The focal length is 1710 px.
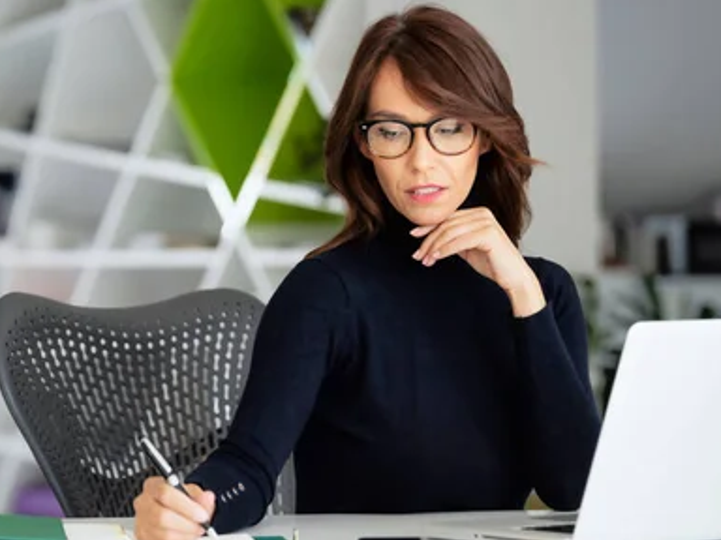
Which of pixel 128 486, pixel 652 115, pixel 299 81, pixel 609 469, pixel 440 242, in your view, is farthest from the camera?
pixel 652 115

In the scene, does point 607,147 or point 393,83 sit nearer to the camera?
point 393,83

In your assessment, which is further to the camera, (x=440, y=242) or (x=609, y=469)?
(x=440, y=242)

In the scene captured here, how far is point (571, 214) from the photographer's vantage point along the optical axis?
4.86 m

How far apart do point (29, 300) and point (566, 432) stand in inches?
32.7

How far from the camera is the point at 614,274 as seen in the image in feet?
24.7

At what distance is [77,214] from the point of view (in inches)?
245

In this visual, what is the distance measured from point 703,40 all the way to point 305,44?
2498mm

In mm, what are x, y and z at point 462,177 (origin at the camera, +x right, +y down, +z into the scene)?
(121, -110, 2023)

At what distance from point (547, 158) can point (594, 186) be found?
17cm

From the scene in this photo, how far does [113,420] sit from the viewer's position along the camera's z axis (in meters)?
2.47

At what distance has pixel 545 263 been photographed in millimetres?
2307

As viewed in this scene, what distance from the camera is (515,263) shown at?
2.03 metres

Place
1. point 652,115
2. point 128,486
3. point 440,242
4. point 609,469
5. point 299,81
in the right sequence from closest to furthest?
point 609,469, point 440,242, point 128,486, point 299,81, point 652,115

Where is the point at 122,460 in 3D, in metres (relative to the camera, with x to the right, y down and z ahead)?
(-0.34, 0.27, 2.45)

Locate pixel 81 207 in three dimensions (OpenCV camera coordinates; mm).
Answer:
(-1013, -228, 6208)

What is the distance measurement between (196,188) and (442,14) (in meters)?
3.96

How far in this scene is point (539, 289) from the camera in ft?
6.82

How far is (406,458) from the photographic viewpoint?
7.06ft

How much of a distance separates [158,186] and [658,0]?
231cm

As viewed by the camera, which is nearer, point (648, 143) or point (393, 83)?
point (393, 83)

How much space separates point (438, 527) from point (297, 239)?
12.0ft

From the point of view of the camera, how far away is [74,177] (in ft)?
19.9
